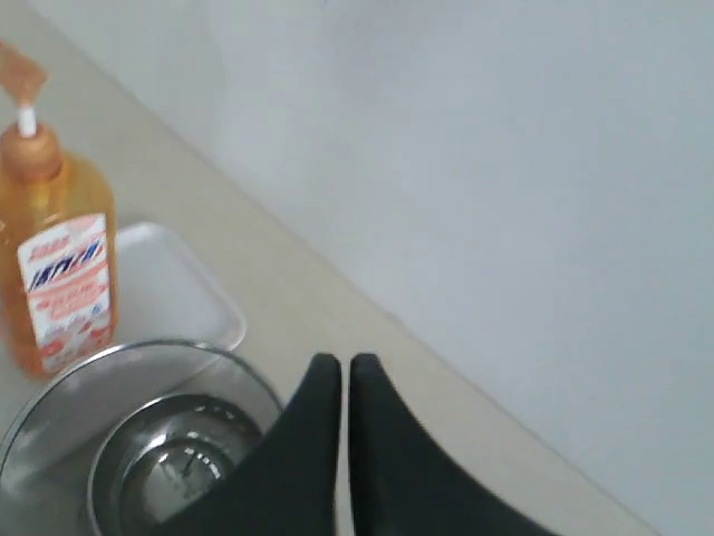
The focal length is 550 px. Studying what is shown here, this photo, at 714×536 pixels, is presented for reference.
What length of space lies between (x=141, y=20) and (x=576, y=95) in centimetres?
59.3

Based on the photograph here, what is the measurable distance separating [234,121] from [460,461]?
0.486 m

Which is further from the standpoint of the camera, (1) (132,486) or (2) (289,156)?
(2) (289,156)

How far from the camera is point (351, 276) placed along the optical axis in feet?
2.260

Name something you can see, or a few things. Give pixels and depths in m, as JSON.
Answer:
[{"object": "white tray", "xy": [173, 285], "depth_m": 0.624}, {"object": "orange soap bottle", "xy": [55, 261], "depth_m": 0.396}]

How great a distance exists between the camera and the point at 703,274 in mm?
426

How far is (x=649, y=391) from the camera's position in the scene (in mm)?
504

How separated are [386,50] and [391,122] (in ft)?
0.222

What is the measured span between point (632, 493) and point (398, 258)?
0.341 metres

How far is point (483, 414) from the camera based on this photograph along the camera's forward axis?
618 millimetres

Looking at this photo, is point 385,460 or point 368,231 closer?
point 385,460

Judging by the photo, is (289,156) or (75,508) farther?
(289,156)

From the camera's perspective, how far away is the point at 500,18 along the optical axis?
43.6cm

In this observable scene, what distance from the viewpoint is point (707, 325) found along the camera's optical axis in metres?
0.443

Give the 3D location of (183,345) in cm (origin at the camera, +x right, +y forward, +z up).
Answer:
(-14.9, 47.8, -8.8)

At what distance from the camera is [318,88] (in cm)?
59.7

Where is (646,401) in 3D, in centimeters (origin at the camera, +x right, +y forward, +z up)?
(26.8, 51.1, -14.5)

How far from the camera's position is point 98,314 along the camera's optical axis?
1.554 feet
